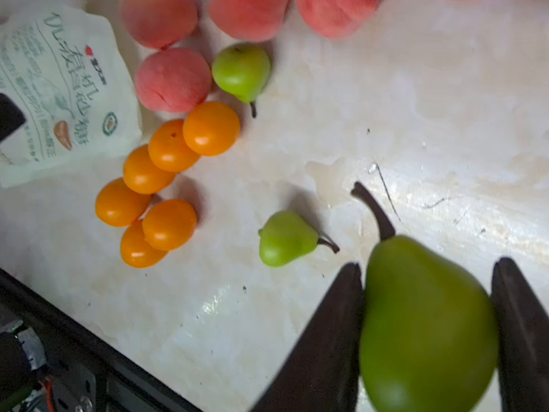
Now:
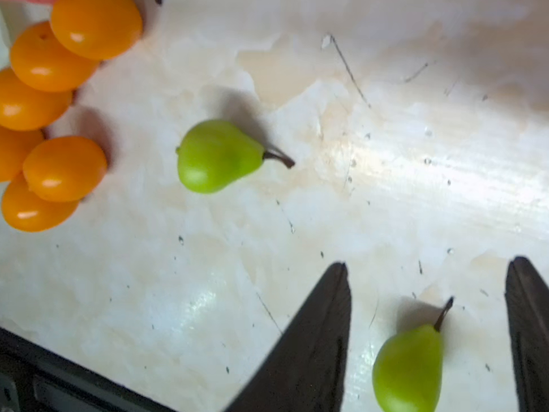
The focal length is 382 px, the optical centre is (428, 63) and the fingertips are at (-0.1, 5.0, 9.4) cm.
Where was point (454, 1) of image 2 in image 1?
[466, 160]
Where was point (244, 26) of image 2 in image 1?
[314, 145]
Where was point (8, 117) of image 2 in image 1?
[137, 184]
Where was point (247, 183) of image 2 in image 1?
[302, 258]
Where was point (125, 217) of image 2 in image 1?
[204, 264]
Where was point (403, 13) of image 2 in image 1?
[430, 160]
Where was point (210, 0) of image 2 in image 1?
[292, 122]
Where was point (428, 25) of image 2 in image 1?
[447, 172]
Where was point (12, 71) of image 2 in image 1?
[147, 154]
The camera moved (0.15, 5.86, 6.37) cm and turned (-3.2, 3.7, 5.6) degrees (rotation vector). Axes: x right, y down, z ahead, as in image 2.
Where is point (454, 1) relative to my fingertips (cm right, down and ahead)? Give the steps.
Same point in image 1: (466, 160)
Lens distortion: small, but non-square pixels can throw off triangulation
Depth by eye ≈ 14.7 cm
Right of the camera ≈ 1.0 cm
Down from the camera ≈ -2.2 cm
Offset = (right, down, depth) − fingertips = (1.0, -2.2, 14.7) − (-0.1, 5.0, 9.4) = (1.1, -7.2, 5.3) cm
Between the fingers? no
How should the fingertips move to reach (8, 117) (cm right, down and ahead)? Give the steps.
Same point in image 1: (137, 184)
Lens distortion: small
With the camera's turn undone = (137, 184) rotated by (3.2, -3.7, -5.6) degrees = (115, 196)
Shift in x = 115 − 8 = 107 px
Pixels from centre = 115 − 428 = -313 px
Depth = (focal length × move right − pixels from centre × move ahead) ÷ shift = (382 × 0.15 − (-313) × 6.37) ÷ 107 = (57.3 − (-1993.81)) ÷ 107 = 2051.11 ÷ 107 = 19.2 cm
Right of the camera = (x − centre x) × depth ÷ focal length = (8 − 428) × 19.2 ÷ 382 = -21.1 cm
Down from the camera = (y − centre y) × depth ÷ focal length = (117 − 63) × 19.2 ÷ 382 = 2.7 cm
Offset = (right, down, depth) − fingertips = (-21.1, 2.7, 19.2) − (-0.1, 5.0, 9.4) = (-21.0, -2.3, 9.8) cm
Between the fingers? no
